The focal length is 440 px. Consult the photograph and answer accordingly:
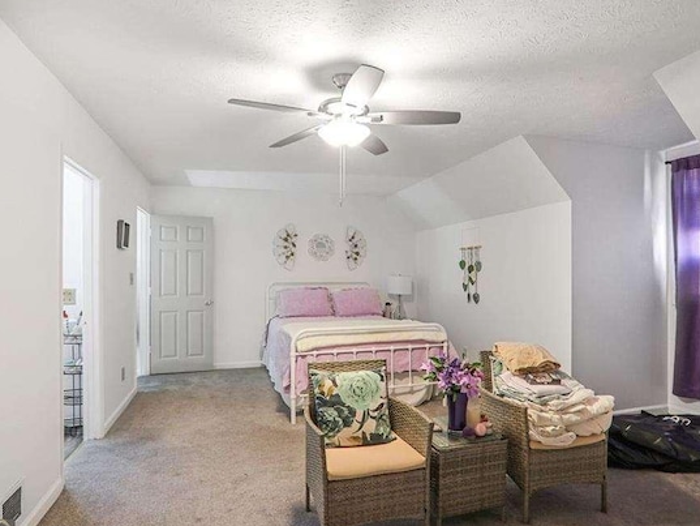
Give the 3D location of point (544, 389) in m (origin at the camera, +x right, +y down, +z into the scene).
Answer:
(1.07, 0.70, 2.44)

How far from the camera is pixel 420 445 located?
6.89 feet

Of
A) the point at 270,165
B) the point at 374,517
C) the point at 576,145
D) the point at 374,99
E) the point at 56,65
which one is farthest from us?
the point at 270,165

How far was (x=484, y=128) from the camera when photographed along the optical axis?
3415 mm

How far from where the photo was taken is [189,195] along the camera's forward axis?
5.76 metres

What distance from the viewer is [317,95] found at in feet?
9.00

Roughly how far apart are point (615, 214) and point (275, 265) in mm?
3977

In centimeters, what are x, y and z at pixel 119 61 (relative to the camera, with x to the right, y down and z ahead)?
(-119, -103, 229)

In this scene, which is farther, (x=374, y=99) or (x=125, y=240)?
(x=125, y=240)

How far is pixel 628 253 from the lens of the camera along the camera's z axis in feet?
12.6

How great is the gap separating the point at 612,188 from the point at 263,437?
140 inches

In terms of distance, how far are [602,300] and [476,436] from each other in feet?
7.24

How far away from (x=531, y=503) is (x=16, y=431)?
8.55 feet

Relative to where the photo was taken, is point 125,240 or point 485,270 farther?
point 485,270

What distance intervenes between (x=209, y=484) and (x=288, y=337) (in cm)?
168

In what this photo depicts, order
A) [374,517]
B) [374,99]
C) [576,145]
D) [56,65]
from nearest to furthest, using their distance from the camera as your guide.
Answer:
[374,517] < [56,65] < [374,99] < [576,145]

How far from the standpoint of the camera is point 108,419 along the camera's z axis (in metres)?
3.52

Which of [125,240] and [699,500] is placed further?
[125,240]

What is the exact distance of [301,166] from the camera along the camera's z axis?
4.58m

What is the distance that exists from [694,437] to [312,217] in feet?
15.2

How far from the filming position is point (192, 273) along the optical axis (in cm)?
559

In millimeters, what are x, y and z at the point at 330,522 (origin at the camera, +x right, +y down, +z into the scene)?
(-84, 1107, 1880)

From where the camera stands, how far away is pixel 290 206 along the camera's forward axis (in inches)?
240
